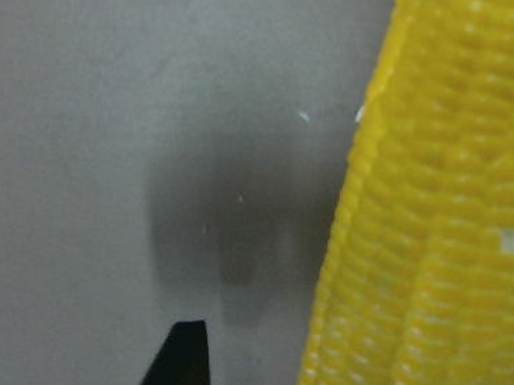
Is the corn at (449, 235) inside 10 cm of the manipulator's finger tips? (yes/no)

Yes.

